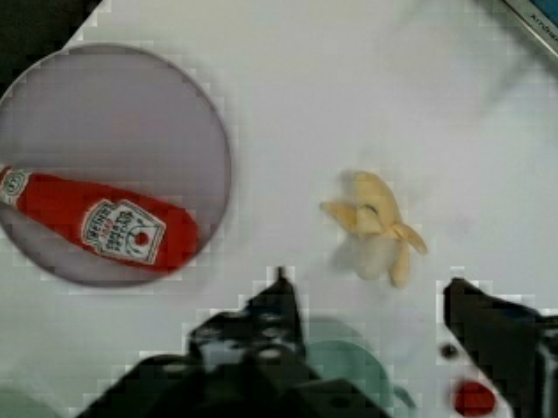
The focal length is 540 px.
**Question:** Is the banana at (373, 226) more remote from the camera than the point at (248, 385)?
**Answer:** yep

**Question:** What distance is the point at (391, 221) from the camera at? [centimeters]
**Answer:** About 56.8 centimeters.

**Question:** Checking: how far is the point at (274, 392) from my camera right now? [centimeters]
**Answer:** About 9.2 centimeters from the camera.

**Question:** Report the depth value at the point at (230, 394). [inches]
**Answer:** It's roughly 4.1 inches from the lens.

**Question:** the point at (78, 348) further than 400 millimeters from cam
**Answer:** yep

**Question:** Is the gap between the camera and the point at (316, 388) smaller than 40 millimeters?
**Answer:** nope

